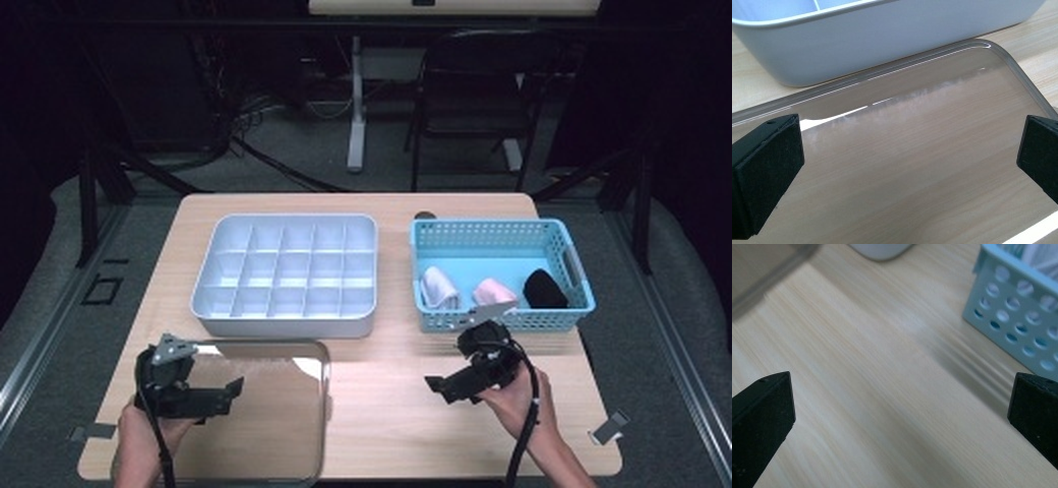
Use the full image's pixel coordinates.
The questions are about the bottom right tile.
Give me the depth of the point at 980,365. Measure in mm. Use a full sentence.

The range from the camera to the point at 980,365 is 188 mm.

Which one is more in the foreground, the blue basket near 1033,329 or the point at 897,407? Use a full sentence.

In the comparison between the blue basket near 1033,329 and the point at 897,407, the closer to the camera is the blue basket near 1033,329.

i need the depth for the point at 741,324
Measure in mm. Use a full sentence.

The point at 741,324 appears at a camera distance of 208 mm.

Please determine how far apart the blue basket near 1033,329 and the point at 1034,392 are. Measure in mm. Use a full sentence.

distance from the blue basket near 1033,329 to the point at 1034,392 is roughly 84 mm

